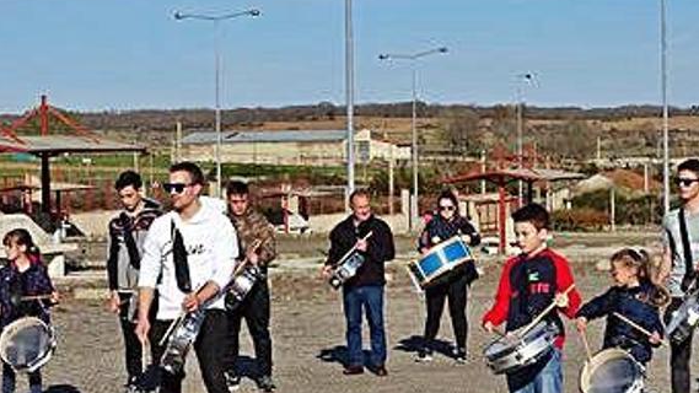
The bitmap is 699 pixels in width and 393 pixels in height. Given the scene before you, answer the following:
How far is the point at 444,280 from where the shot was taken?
17.0m

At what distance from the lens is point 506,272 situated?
10.6 meters

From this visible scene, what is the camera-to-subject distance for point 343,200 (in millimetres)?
79382

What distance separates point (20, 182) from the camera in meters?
77.8

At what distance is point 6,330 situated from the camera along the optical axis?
13139 millimetres

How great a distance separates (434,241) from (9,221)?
1601 centimetres

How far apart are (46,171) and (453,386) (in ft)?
80.6

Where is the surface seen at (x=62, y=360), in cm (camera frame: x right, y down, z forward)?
(-300, 171, 1831)

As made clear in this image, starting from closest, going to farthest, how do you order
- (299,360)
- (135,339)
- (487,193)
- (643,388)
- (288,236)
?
(643,388) < (135,339) < (299,360) < (288,236) < (487,193)

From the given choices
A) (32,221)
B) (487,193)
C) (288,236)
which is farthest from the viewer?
(487,193)

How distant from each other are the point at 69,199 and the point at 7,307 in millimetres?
59797

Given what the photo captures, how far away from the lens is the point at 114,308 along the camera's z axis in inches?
558

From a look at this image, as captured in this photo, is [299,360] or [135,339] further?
[299,360]

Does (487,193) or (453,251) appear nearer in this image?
(453,251)

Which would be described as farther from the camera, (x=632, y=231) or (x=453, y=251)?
(x=632, y=231)

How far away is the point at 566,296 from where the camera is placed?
33.8 ft

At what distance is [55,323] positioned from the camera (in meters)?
23.2

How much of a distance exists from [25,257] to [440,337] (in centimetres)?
853

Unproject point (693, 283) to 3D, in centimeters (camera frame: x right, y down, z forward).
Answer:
(238, 60, 1214)

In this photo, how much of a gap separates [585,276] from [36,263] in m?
23.2

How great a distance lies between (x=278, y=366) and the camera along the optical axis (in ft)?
58.3

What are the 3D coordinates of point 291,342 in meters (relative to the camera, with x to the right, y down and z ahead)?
(-0.68, 1.71, 20.61)

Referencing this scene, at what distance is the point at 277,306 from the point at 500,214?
17.7 m
